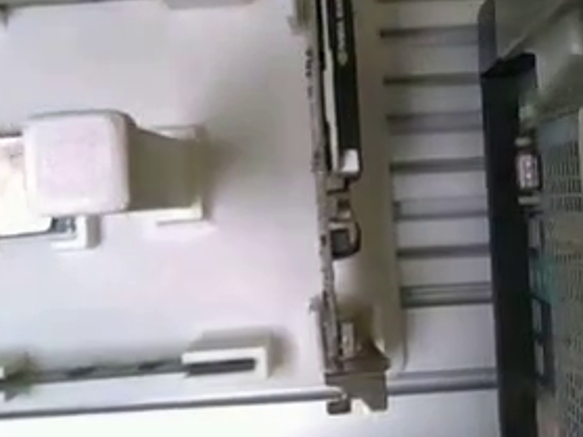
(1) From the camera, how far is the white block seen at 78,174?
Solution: 225 mm
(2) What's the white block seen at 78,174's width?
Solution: 29 mm
